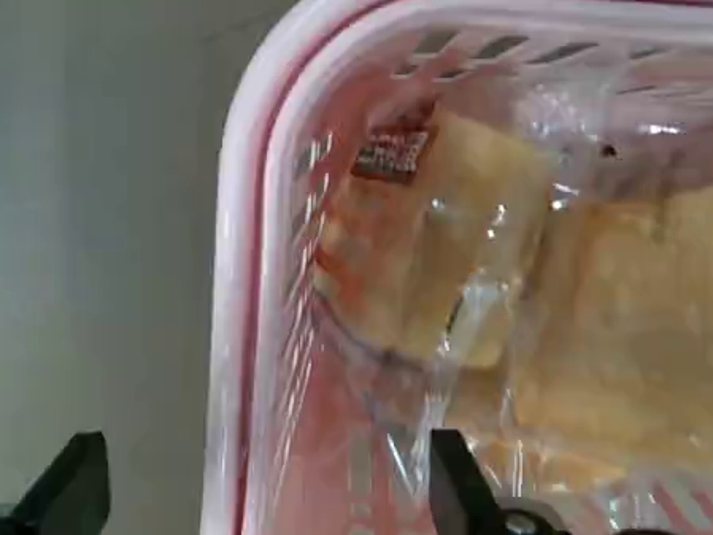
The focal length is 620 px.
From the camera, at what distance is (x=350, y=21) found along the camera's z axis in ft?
0.381

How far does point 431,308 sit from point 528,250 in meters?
0.034

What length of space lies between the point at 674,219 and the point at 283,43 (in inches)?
4.98

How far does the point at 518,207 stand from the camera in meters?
0.182

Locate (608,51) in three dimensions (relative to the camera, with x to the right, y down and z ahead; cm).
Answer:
(5.5, -4.8, 13.7)

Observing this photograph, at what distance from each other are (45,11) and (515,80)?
20.3 cm

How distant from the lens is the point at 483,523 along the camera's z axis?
0.110 meters

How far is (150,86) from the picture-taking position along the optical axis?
0.855 ft

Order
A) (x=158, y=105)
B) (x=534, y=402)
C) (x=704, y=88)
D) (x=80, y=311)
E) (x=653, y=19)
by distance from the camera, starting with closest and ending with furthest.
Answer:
(x=653, y=19) → (x=704, y=88) → (x=534, y=402) → (x=158, y=105) → (x=80, y=311)

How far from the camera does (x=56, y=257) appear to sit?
0.918ft

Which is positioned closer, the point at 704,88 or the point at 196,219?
the point at 704,88

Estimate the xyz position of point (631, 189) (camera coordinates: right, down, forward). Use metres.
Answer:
(0.083, -0.024, 0.192)

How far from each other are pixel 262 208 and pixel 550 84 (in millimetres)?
103

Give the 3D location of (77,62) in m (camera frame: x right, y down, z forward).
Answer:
(-0.124, -0.091, 0.257)

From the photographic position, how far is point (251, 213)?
0.124 metres

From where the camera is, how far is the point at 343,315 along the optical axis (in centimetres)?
20.3

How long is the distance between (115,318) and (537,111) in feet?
0.691

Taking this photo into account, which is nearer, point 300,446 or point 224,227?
point 224,227

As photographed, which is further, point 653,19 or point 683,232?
point 683,232

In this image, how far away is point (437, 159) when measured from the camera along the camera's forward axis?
0.598ft

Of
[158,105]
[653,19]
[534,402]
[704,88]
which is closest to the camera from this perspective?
[653,19]

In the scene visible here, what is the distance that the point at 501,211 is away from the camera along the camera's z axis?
182mm

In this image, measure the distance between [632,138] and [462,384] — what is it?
0.094 metres
